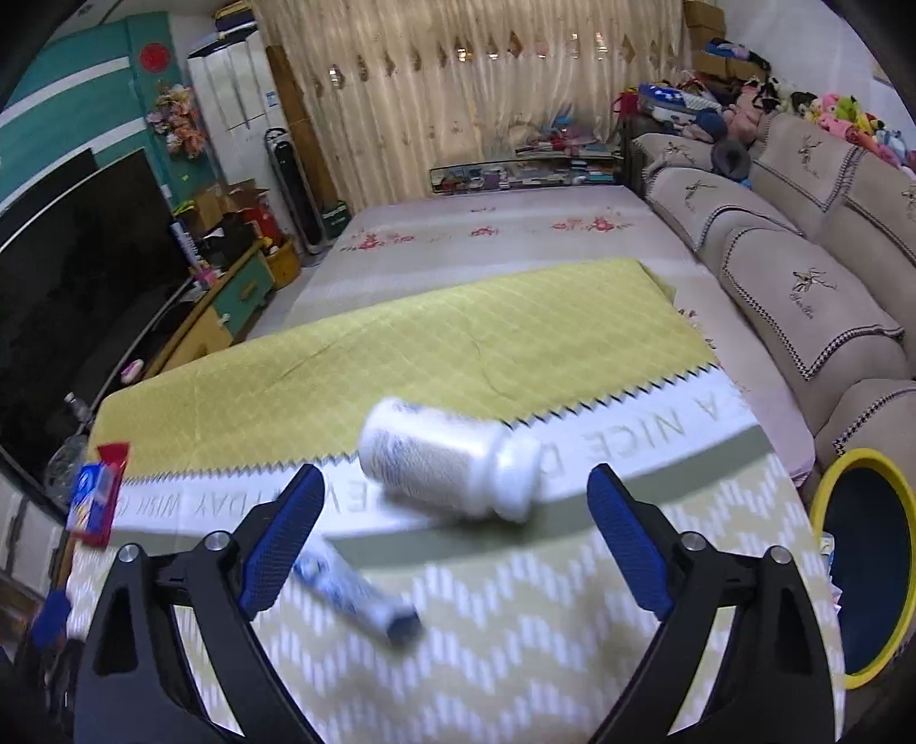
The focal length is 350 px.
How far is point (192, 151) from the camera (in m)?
1.383
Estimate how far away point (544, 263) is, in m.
1.299
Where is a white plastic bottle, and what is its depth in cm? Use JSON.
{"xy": [443, 458], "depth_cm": 15.5}
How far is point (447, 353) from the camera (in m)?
0.244
